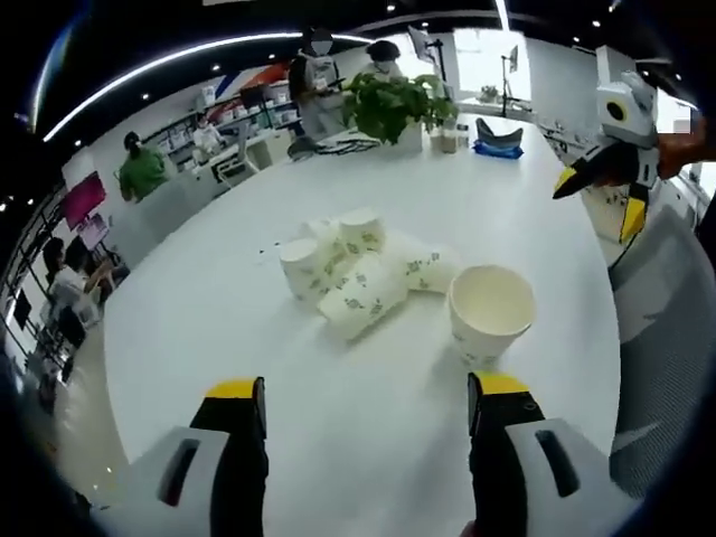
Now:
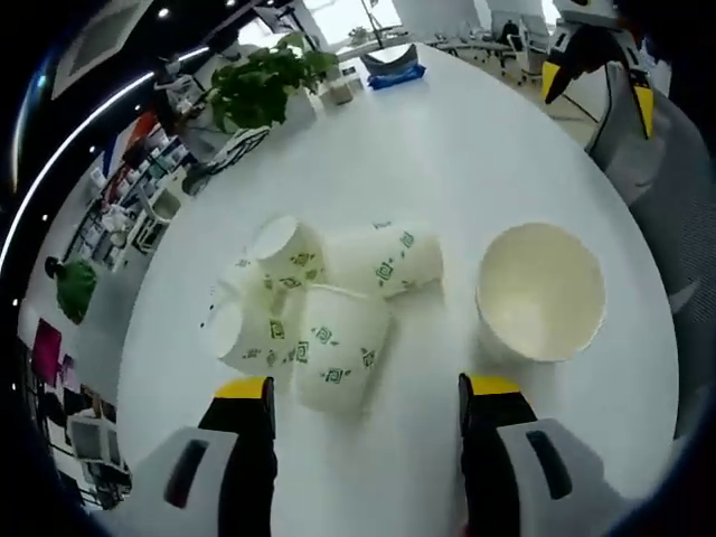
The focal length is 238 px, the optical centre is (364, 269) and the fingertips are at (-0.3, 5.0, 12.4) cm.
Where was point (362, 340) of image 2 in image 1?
[380, 294]
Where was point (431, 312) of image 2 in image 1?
[431, 310]
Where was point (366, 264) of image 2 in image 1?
[404, 258]
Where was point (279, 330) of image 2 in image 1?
[329, 270]
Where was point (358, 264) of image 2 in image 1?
[399, 256]
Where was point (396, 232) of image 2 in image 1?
[432, 249]
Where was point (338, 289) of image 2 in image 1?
[382, 261]
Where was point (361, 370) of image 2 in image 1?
[369, 312]
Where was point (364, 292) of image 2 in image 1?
[395, 272]
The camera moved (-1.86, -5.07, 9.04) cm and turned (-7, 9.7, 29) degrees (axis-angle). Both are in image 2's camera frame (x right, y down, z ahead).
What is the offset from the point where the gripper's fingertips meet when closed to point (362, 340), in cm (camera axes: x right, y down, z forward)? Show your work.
In image 1: (380, 294)
Lens distortion: small
Corrected for the turn = (380, 294) rotated by (7, -9.7, -29) degrees = (344, 265)
Parallax in y = 265 - 340 = -75 px
Pixels from centre = 265 - 269 = -4 px
Depth = (focal length * move down - pixels from centre * move ahead) / parallax = (238 * (-5.07) - (-4) * 9.04) / (-75) = (-1206.66 - (-36.16)) / (-75) = -1170.5 / (-75) = 15.6 cm
Right of the camera = (x - centre x) * depth / focal length = (362 - 364) * 15.6 / 238 = -0.1 cm
Down from the camera = (y - centre y) * depth / focal length = (340 - 269) * 15.6 / 238 = 4.7 cm
Offset = (right, down, depth) - fingertips = (-0.1, 4.7, 15.6) - (-0.3, 5.0, 12.4) = (0.2, -0.3, 3.2) cm
Between the fingers? no
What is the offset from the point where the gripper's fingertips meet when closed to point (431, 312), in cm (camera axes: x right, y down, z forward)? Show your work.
In image 1: (431, 310)
Lens distortion: small
Corrected for the turn = (431, 310) rotated by (7, -9.7, -29) degrees = (394, 255)
Parallax in y = 255 - 312 = -57 px
Pixels from centre = 255 - 269 = -14 px
Depth = (focal length * move down - pixels from centre * move ahead) / parallax = (238 * (-5.07) - (-14) * 9.04) / (-57) = (-1206.66 - (-126.56)) / (-57) = -1080.1 / (-57) = 18.9 cm
Right of the camera: about 5.6 cm
Down from the camera: about 3.6 cm
Offset = (right, down, depth) - fingertips = (5.6, 3.6, 18.9) - (-0.3, 5.0, 12.4) = (5.9, -1.4, 6.5) cm
Between the fingers? no
